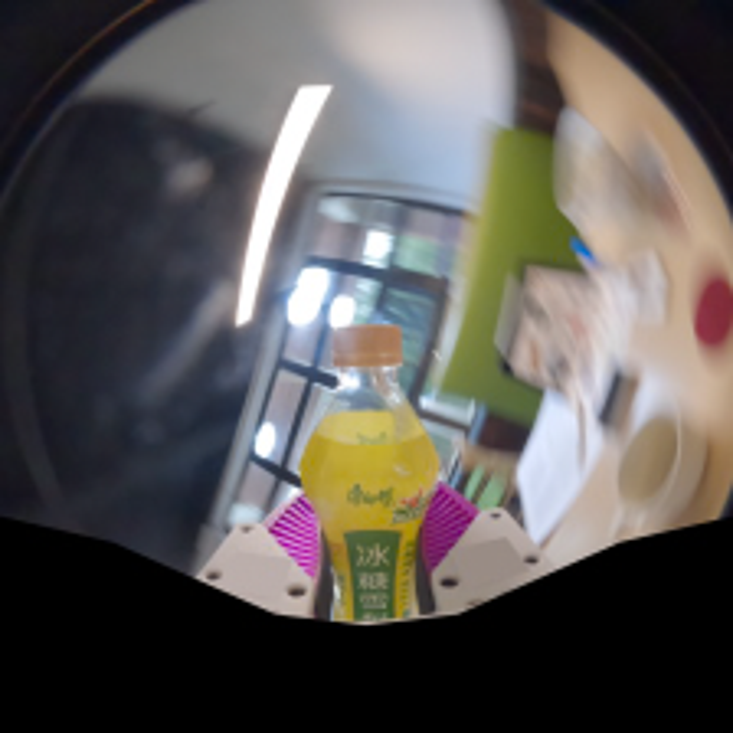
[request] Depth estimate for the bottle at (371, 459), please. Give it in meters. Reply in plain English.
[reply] Along the camera's viewing axis, the bottle at (371, 459) is 0.082 m out.
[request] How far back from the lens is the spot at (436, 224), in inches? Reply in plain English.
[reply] The range from the camera to the spot at (436, 224) is 108.4 in.
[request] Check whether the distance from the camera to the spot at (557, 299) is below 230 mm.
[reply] Nope.
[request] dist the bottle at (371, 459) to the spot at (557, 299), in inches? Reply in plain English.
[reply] Straight-line distance, the bottle at (371, 459) to the spot at (557, 299): 26.5 in.
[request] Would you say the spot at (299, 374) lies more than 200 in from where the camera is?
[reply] Nope.
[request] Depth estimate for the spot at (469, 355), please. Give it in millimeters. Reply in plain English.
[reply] The spot at (469, 355) has a depth from the camera of 1082 mm.
